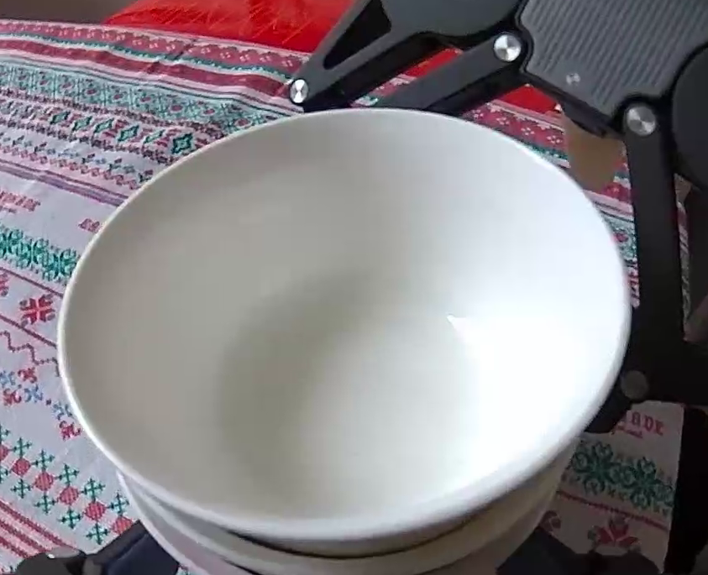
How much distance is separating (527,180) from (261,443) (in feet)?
0.278

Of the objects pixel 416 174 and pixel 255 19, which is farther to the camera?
pixel 255 19

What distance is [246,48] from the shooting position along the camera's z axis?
38.2 centimetres

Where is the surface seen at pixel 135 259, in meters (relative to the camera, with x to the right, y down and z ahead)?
(-0.050, -0.007, 0.138)

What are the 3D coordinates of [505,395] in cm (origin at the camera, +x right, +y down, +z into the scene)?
(3.4, 2.4, 13.7)

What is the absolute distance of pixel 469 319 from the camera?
0.153 m

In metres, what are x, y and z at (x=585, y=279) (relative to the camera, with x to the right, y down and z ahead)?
(0.046, -0.002, 0.119)

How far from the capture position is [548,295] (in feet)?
0.434

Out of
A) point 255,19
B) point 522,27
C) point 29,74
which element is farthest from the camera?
point 255,19

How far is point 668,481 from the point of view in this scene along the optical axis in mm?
192

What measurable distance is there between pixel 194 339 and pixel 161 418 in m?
0.026

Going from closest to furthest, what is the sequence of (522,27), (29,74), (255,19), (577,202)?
(577,202)
(522,27)
(29,74)
(255,19)

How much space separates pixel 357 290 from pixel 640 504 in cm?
12.0

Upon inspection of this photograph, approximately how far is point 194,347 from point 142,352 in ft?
0.053

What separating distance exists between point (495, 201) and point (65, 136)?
265 mm

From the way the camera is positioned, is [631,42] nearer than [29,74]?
Yes

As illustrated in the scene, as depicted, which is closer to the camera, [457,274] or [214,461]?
[214,461]

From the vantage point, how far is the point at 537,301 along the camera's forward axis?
135mm

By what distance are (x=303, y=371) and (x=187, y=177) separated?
0.056m

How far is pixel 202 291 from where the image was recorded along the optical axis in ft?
0.490

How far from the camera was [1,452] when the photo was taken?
186 mm

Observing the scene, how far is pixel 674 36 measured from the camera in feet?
0.420

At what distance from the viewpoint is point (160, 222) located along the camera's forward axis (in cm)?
14.5
